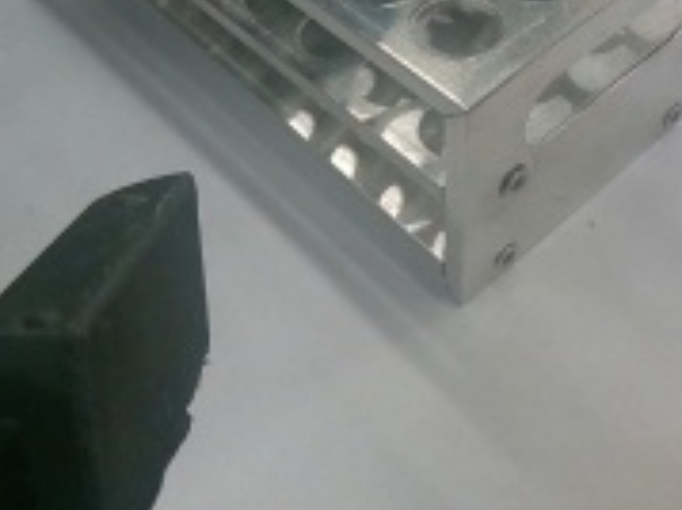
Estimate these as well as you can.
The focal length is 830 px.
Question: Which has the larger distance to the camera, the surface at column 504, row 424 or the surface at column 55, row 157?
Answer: The more distant is the surface at column 55, row 157.

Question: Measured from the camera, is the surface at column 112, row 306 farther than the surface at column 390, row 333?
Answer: no

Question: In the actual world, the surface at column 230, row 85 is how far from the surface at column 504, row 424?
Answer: About 5.5 inches apart.

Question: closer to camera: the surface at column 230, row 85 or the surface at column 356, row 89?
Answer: Closer: the surface at column 356, row 89

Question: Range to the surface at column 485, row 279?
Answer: Somewhere near 8.4 inches.

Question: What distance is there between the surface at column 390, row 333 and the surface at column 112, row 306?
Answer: ~5.5 inches

